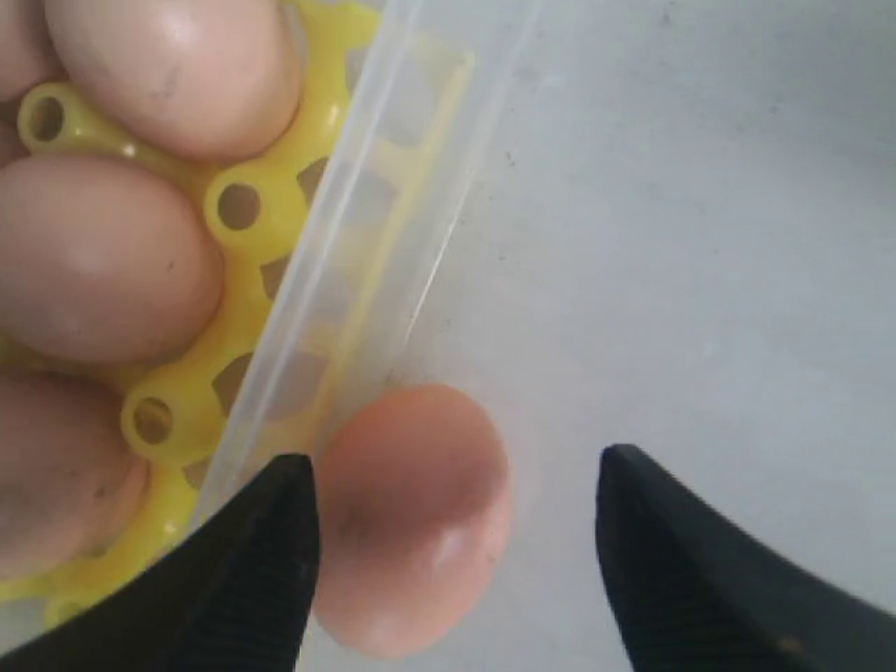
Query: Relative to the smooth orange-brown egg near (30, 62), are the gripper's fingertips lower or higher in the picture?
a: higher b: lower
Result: b
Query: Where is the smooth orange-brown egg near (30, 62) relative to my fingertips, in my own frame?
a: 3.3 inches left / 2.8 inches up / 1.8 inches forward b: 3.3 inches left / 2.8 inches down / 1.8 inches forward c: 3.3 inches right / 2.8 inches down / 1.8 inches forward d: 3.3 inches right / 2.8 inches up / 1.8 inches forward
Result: a
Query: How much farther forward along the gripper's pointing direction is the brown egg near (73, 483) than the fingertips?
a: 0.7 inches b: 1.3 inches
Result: a
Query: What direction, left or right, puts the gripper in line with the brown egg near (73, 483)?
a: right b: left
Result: b
